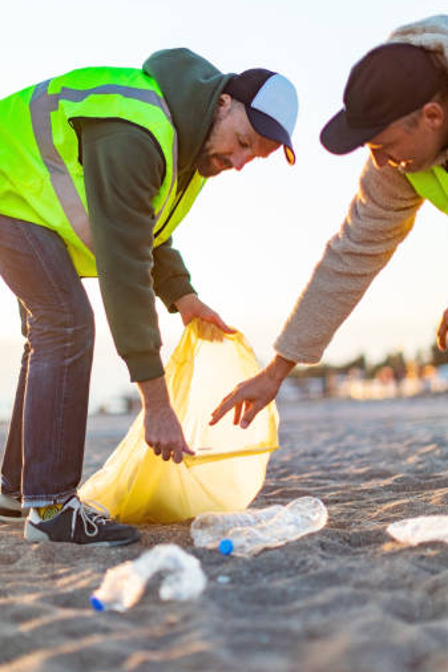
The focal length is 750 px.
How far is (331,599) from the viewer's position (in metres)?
1.52

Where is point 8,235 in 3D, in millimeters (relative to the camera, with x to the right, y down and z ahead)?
(-651, -303, 2236)

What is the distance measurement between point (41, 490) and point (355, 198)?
1.29 metres

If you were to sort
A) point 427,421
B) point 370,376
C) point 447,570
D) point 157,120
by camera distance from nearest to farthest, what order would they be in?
point 447,570 < point 157,120 < point 427,421 < point 370,376

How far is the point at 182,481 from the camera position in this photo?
2.56 metres

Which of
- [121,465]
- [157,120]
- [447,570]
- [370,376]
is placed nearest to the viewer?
[447,570]

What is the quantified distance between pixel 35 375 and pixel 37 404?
0.29ft

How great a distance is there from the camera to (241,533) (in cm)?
208

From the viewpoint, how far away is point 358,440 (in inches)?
231

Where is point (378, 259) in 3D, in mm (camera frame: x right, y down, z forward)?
(476, -236, 2311)

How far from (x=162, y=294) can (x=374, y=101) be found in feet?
3.93

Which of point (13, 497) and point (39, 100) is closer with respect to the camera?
point (39, 100)

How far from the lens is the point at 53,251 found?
2240 millimetres

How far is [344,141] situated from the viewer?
1.86m

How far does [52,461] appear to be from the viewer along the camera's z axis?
2.21m

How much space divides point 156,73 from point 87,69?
205 mm

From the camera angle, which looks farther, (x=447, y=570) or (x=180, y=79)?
(x=180, y=79)

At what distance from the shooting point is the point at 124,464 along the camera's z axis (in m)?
2.53

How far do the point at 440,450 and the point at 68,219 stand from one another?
9.77 ft

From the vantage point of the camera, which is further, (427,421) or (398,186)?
(427,421)

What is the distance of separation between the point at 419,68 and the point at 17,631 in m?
1.52

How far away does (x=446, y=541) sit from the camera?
194 cm

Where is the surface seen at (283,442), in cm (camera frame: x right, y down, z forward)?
(49, 87, 609)
